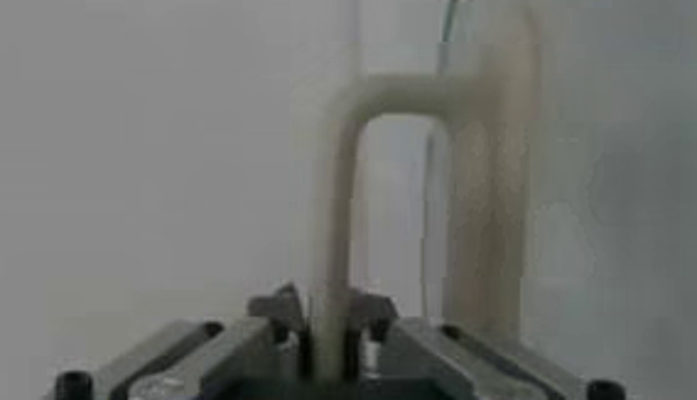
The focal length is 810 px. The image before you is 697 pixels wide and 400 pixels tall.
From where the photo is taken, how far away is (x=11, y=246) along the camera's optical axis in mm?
544

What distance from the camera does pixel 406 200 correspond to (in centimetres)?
48.9

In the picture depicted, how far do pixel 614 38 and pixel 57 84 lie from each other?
0.386m

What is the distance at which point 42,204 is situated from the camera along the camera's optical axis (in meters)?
0.542

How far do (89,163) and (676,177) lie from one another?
404 mm

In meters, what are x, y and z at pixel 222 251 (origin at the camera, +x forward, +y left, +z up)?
(0.578, 0.091, -0.036)

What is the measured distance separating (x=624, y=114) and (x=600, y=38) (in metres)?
0.028

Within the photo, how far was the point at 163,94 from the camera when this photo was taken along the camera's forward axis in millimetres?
543

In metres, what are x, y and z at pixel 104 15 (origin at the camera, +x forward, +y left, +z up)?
(0.523, 0.165, 0.123)

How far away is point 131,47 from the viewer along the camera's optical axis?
0.532 metres

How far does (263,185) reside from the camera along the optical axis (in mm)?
574

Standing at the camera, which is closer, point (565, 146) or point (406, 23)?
point (565, 146)

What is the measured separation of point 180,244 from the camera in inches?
22.45

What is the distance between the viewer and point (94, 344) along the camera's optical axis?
0.573 metres

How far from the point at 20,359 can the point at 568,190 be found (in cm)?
41.9

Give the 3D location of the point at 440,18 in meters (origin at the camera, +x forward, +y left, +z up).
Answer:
(0.407, -0.046, 0.093)

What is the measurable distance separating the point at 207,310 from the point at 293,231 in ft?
0.274

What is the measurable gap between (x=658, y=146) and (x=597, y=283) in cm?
6.2

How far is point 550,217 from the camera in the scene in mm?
321
